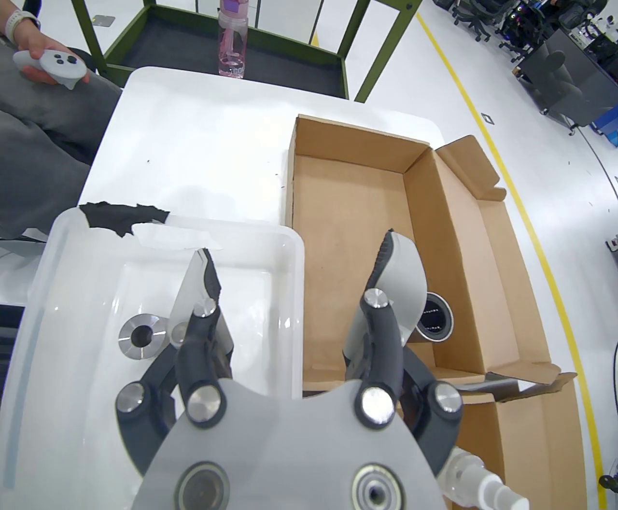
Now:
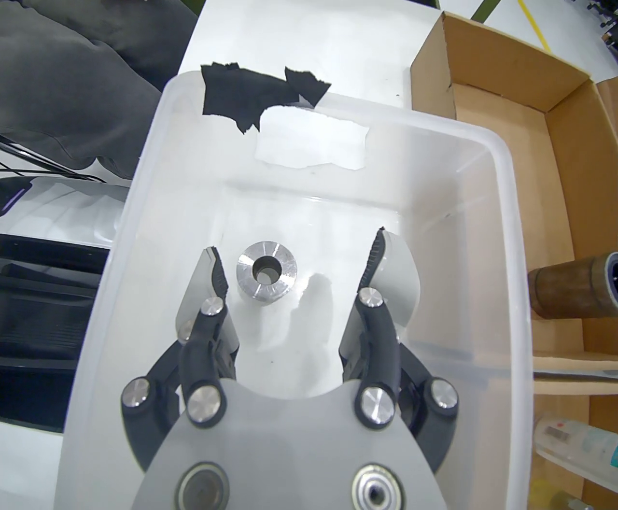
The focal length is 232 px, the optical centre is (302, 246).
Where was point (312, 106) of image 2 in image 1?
[162, 222]
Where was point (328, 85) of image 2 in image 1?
[167, 212]
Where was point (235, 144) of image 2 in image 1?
[122, 240]
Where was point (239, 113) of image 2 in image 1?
[116, 226]
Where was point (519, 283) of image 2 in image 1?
[297, 332]
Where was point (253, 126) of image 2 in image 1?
[127, 233]
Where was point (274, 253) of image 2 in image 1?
[148, 323]
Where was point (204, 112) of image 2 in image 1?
[91, 226]
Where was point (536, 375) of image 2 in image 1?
hidden
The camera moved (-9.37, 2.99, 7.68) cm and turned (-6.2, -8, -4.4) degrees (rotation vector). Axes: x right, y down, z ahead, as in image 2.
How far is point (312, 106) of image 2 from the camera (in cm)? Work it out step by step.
Match in image 1: (162, 222)
Lens distortion: small
Without the rotation = (162, 222) rotated by (6.2, 8, 4.4) degrees = (204, 190)
Shift in x = 204 - 312 = -108 px
Pixels from centre = 204 - 302 = -98 px
Depth = (focal length * move right - pixels from centre * move ahead) / shift = (232 * (-9.37) - (-98) * 7.68) / (-108) = (-2173.84 - (-752.64)) / (-108) = -1421.2 / (-108) = 13.2 cm
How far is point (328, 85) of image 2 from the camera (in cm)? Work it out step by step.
Match in image 1: (167, 212)
Lens distortion: small
Without the rotation = (167, 212) rotated by (6.2, 8, 4.4) degrees = (209, 180)
Shift in x = 209 - 328 = -119 px
Pixels from centre = 209 - 302 = -93 px
Depth = (focal length * move right - pixels from centre * move ahead) / shift = (232 * (-9.37) - (-93) * 7.68) / (-119) = (-2173.84 - (-714.24)) / (-119) = -1459.6 / (-119) = 12.3 cm
